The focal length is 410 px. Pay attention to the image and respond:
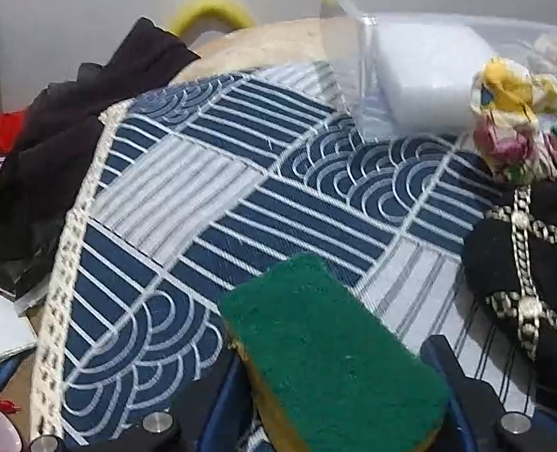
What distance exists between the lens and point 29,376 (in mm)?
425

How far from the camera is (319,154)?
20.5 cm

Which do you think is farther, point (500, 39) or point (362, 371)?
point (500, 39)

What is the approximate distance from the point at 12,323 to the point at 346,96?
524 mm

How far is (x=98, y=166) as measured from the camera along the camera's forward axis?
0.224 meters

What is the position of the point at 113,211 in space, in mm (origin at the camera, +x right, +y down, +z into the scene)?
(-83, -8, 192)

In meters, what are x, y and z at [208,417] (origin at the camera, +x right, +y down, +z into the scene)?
(-0.017, 0.042, 0.081)

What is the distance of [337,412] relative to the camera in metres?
0.086

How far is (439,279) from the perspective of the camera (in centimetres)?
14.7

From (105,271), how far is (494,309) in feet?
0.508

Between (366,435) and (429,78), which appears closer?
(366,435)

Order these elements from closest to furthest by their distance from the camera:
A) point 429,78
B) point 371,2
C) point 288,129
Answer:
1. point 429,78
2. point 288,129
3. point 371,2

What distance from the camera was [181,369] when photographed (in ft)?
0.428

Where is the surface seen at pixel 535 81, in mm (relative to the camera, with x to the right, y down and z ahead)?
(122, -73, 158)

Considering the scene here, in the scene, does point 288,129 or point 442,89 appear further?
point 288,129

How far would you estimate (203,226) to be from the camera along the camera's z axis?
6.92 inches

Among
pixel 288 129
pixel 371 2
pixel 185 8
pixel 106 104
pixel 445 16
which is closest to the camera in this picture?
pixel 445 16

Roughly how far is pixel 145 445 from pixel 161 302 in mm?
83

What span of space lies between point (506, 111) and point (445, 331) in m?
0.103

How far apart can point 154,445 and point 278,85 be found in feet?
0.761

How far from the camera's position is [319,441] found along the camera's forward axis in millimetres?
82

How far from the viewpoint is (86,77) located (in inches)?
31.60

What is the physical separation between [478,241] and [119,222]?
0.159 m
